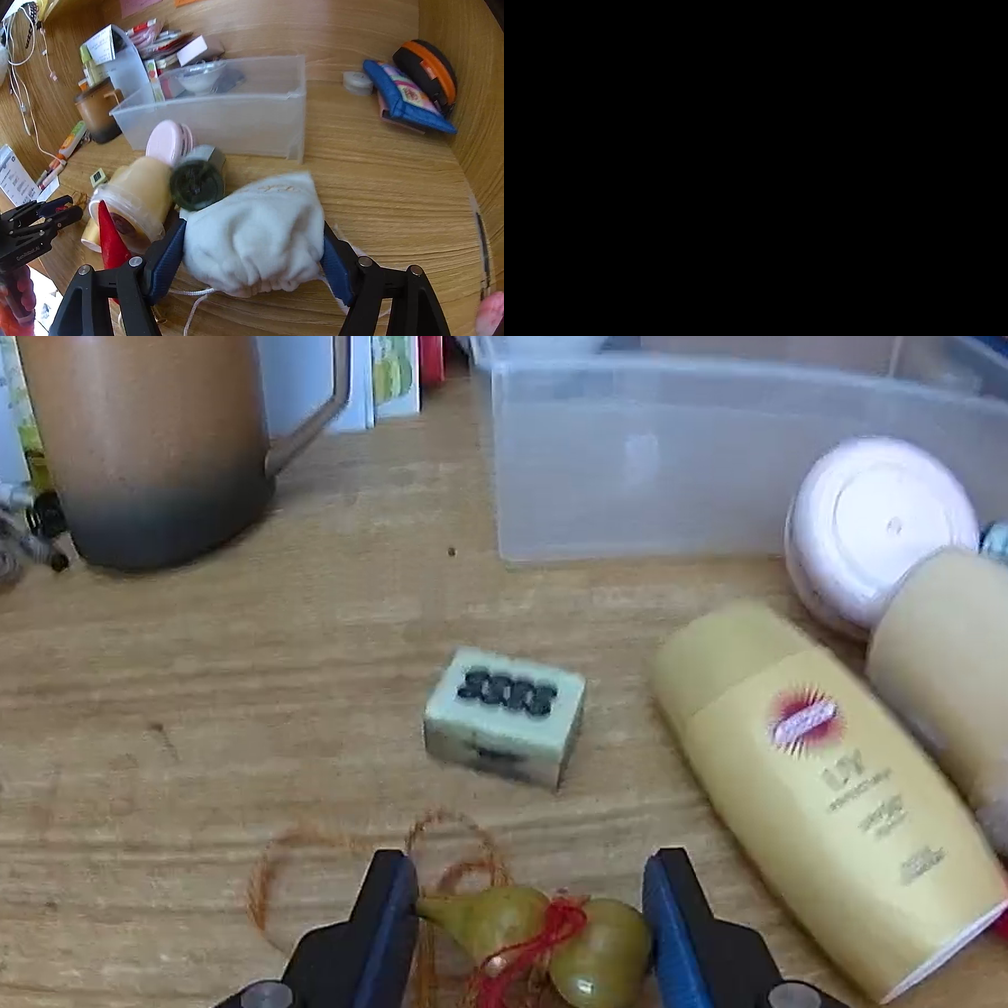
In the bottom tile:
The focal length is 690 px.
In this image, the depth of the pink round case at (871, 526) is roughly 7 inches.
